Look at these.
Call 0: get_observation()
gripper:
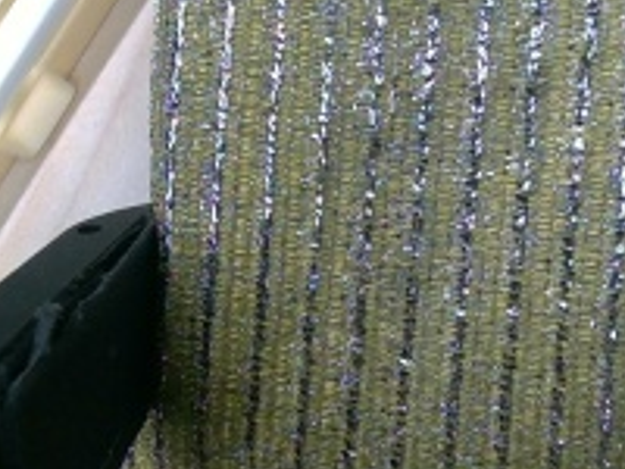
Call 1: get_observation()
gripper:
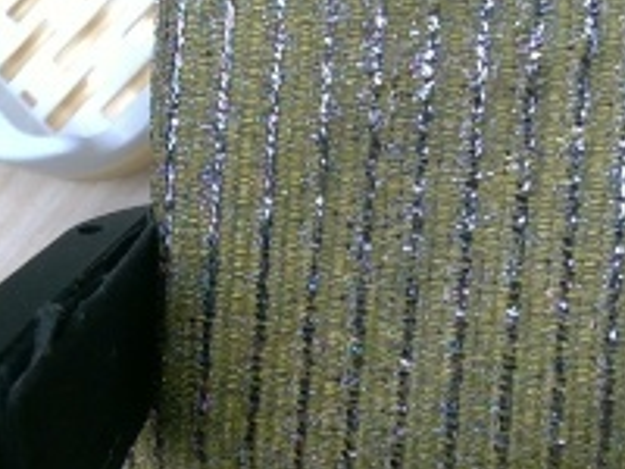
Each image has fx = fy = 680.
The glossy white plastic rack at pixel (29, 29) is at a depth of 17 centimetres.
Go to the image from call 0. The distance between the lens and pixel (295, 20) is 8 centimetres.
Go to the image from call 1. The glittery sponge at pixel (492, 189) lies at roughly 8 centimetres from the camera.
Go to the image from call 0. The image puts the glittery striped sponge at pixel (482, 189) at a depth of 8 centimetres.
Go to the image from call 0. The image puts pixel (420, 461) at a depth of 8 centimetres.
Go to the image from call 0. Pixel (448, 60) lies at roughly 8 centimetres from the camera.
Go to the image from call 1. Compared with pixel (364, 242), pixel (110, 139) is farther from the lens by 8 centimetres.
